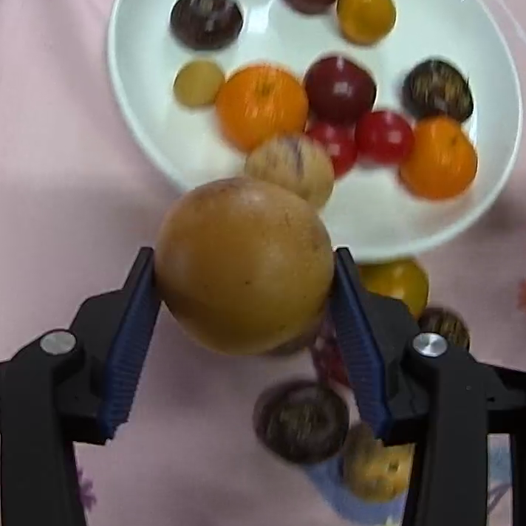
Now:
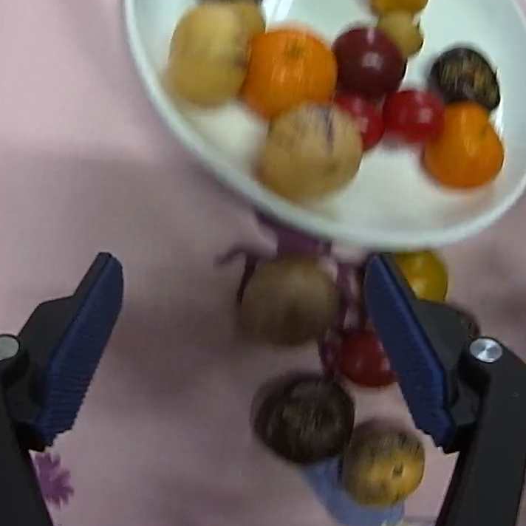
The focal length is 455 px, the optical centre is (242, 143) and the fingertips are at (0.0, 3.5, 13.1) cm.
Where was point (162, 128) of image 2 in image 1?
[150, 166]
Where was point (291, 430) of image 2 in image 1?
[289, 432]
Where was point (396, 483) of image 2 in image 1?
[392, 478]
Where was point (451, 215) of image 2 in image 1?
[428, 224]
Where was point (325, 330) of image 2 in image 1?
[315, 339]
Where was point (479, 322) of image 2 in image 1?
[466, 322]
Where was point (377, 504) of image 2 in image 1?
[376, 499]
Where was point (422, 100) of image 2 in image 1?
[391, 121]
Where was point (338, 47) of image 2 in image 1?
[309, 78]
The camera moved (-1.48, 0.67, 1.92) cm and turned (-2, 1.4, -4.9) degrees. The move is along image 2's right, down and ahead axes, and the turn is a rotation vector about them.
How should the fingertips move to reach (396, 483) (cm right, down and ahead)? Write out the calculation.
In image 1: (392, 478)
Lens distortion: too large to triangulate
Estimated depth ≈ 14.8 cm
Right of the camera ≈ 6.7 cm
Down from the camera ≈ 14.8 cm
Offset = (right, down, depth) - fingertips = (6.7, 14.8, 14.8) - (0.0, 3.5, 13.1) = (6.7, 11.3, 1.7) cm
Between the fingers? no
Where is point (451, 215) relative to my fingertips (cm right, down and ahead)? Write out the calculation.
In image 1: (428, 224)
Lens distortion: too large to triangulate
Estimated depth ≈ 20.8 cm
Right of the camera ≈ 10.4 cm
Down from the camera ≈ 3.6 cm
Offset = (right, down, depth) - fingertips = (10.4, 3.6, 20.8) - (0.0, 3.5, 13.1) = (10.4, 0.1, 7.7) cm
Between the fingers? no
